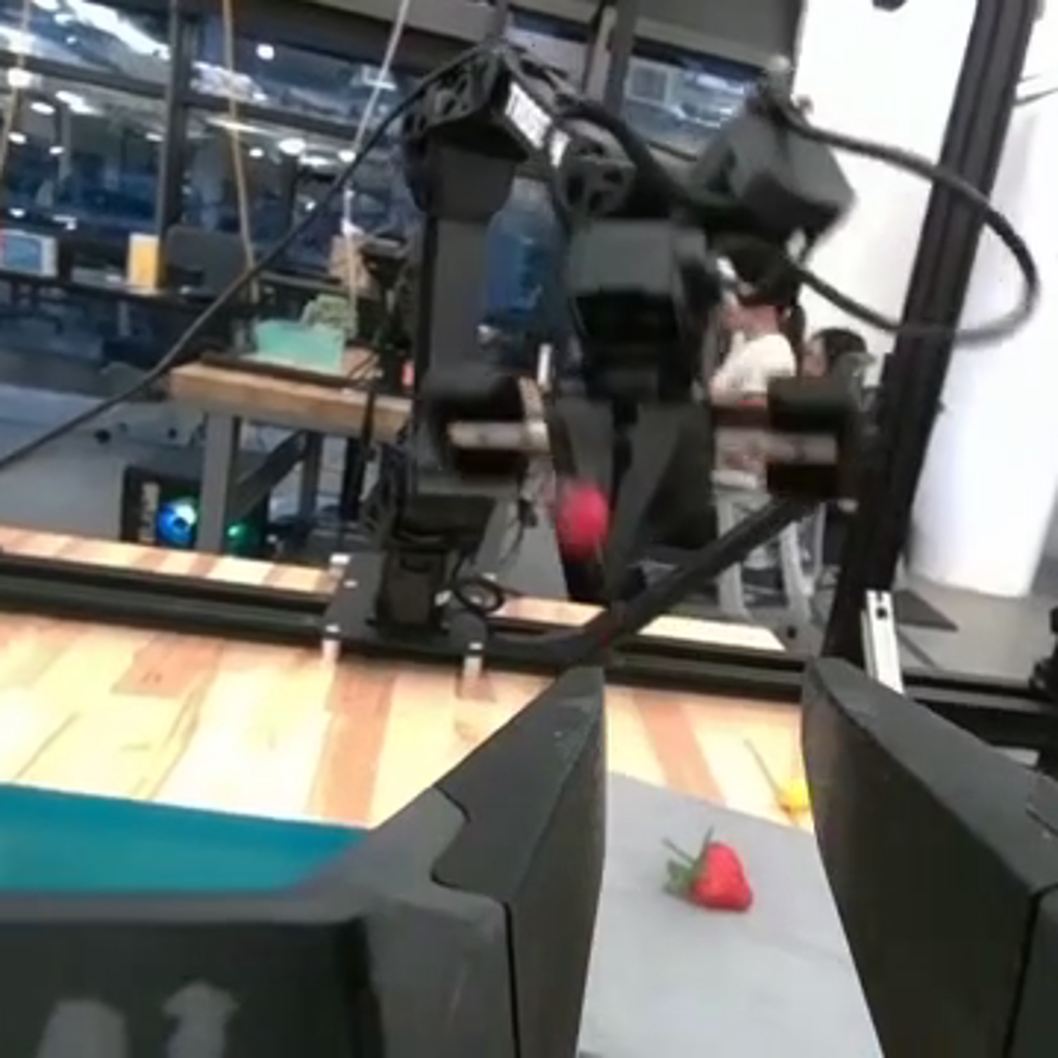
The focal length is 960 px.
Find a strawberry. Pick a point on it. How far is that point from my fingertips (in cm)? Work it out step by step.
Where the fingertips would meet: pixel (700, 704), depth ≈ 11.0 cm
Strawberry: pixel (709, 871), depth ≈ 49.8 cm
Forward = object depth - fingertip depth = 49.8 - 11.0 = 38.8 cm
Right of the fingertips ≈ 4.1 cm
Down from the fingertips ≈ 15.5 cm
Straight-line distance = sqrt(forward^2 + right^2 + down^2) = sqrt(38.8^2 + 4.1^2 + 15.5^2) = 42.0 cm
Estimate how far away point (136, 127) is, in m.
3.824
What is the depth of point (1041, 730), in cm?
84.7
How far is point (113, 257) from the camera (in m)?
3.528
